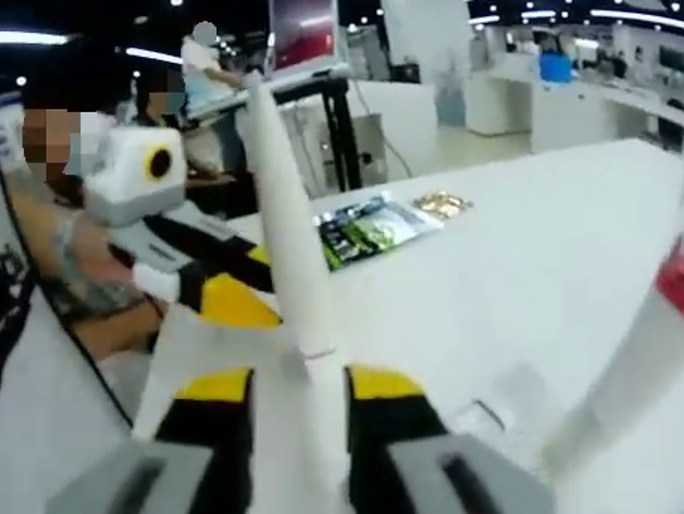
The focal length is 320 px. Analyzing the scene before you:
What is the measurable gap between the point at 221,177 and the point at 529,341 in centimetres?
163.7

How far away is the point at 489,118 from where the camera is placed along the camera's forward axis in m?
2.899

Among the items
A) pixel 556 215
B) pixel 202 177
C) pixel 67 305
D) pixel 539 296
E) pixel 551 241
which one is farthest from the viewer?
pixel 202 177

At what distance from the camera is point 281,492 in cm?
13.7

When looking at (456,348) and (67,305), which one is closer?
(456,348)

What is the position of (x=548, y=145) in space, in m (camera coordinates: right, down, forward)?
(1.862, -0.907, 2.186)

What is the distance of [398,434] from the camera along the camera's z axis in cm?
7.0

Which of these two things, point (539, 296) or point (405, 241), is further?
point (405, 241)

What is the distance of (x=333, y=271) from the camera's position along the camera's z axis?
30.7cm

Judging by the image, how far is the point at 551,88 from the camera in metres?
1.873

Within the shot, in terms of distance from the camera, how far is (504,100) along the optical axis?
2748 millimetres

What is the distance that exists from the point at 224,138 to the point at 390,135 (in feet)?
3.524

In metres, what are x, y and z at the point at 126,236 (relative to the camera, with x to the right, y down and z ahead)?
(-0.145, -0.011, 0.175)

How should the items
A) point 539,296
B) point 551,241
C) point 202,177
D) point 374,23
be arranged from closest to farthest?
point 539,296 → point 551,241 → point 202,177 → point 374,23

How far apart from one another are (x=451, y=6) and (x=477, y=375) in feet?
14.246

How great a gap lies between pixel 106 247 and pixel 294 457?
190mm

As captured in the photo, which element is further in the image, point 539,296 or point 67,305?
point 67,305

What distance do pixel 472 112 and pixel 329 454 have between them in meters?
3.577

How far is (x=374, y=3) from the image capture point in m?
3.633

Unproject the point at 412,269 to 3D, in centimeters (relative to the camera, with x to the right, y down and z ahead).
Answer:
(6.8, 1.3, 29.3)

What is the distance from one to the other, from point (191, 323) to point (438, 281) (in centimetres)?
22.8

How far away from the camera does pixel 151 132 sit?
17.7 centimetres

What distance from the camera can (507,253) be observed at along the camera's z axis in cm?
28.6
